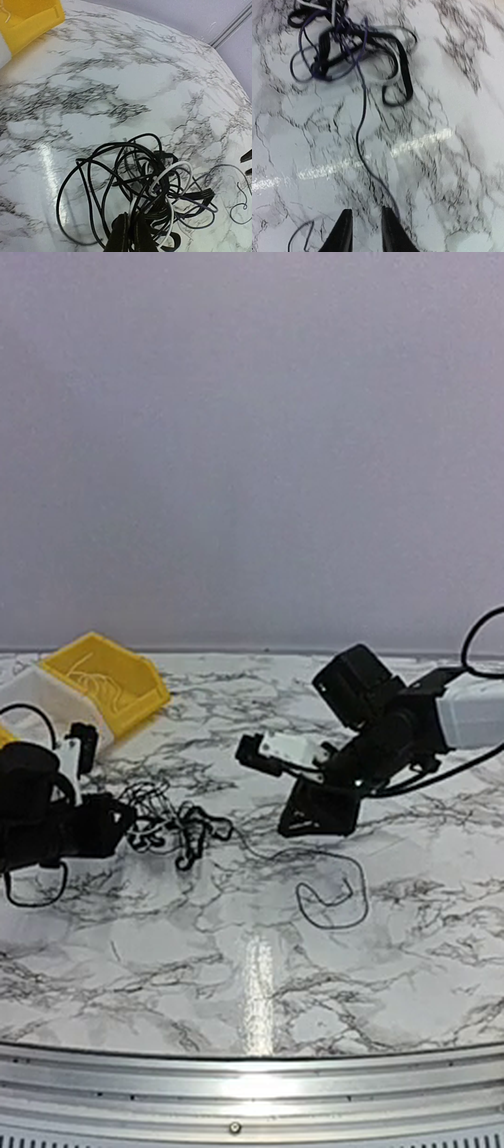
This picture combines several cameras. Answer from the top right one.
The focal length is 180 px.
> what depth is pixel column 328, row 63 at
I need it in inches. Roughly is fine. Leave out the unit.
6
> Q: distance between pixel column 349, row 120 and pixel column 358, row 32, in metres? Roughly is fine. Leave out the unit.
0.08
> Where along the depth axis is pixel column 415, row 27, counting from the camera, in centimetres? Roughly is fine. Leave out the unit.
17
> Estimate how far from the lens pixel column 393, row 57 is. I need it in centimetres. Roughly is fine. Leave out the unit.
17
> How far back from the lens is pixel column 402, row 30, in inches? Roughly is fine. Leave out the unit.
7
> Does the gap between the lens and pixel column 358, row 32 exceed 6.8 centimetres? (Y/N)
Y
